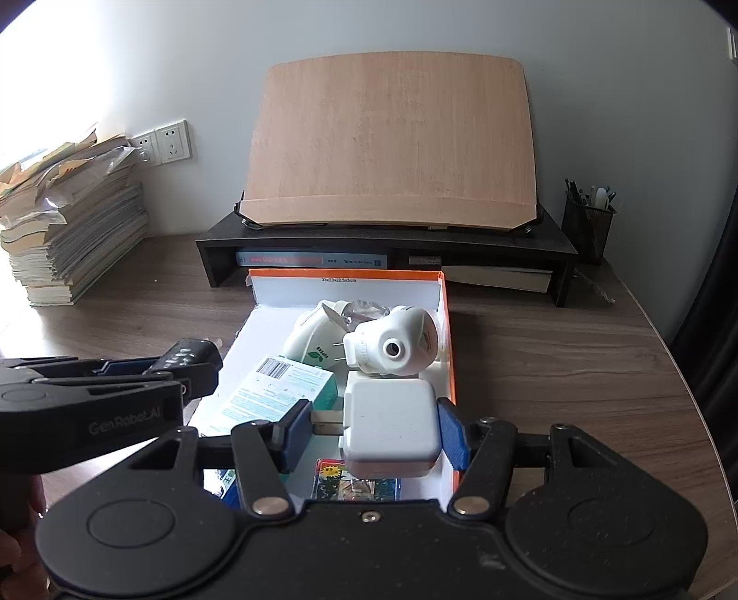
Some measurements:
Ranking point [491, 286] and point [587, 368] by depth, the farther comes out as point [491, 286].
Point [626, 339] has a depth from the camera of 33.1 cm.
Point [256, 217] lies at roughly 41.5 cm from the camera.
